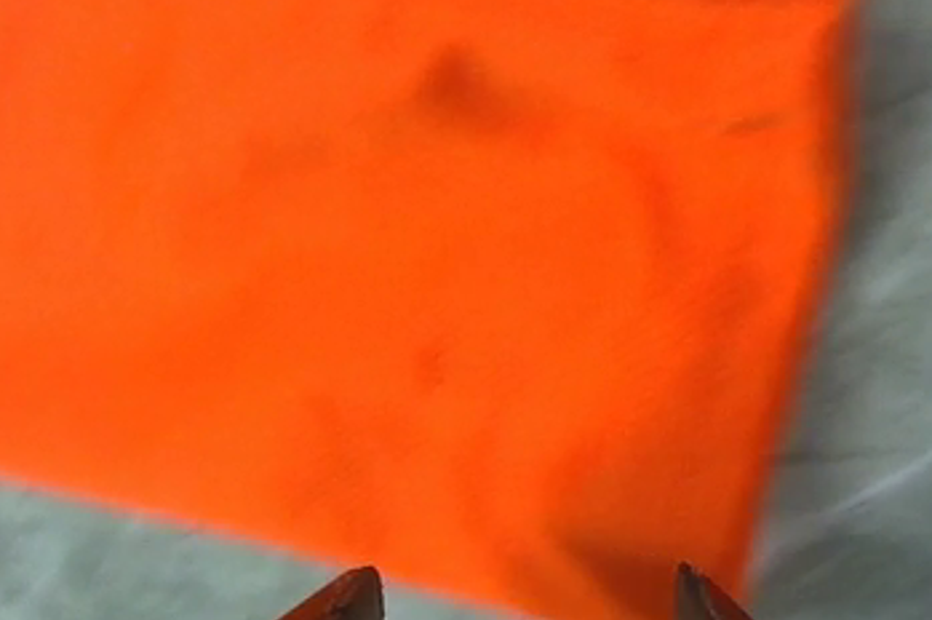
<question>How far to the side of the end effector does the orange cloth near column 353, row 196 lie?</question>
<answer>left 0.027 metres</answer>
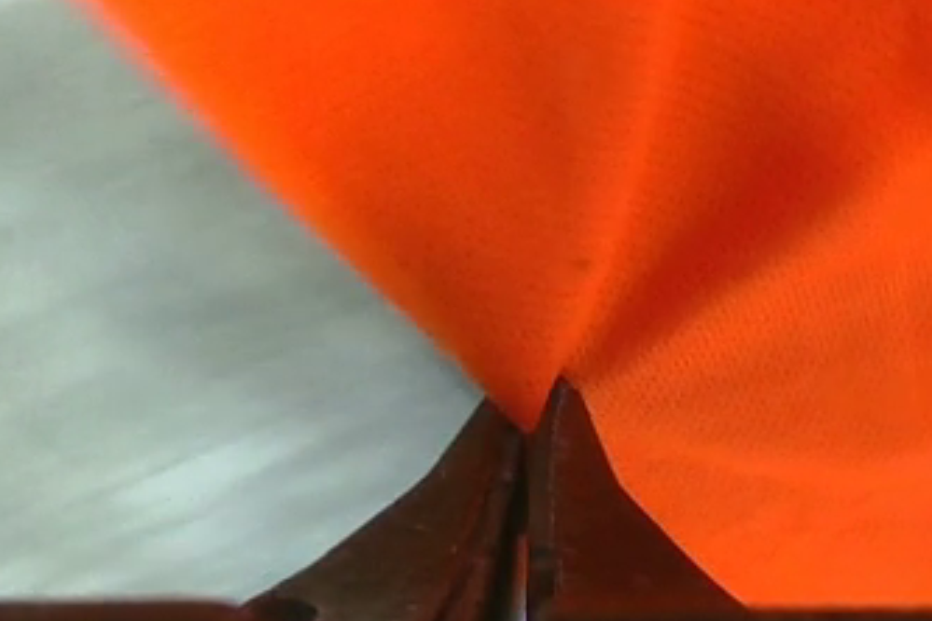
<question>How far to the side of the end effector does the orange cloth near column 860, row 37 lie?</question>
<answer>right 0.037 metres</answer>
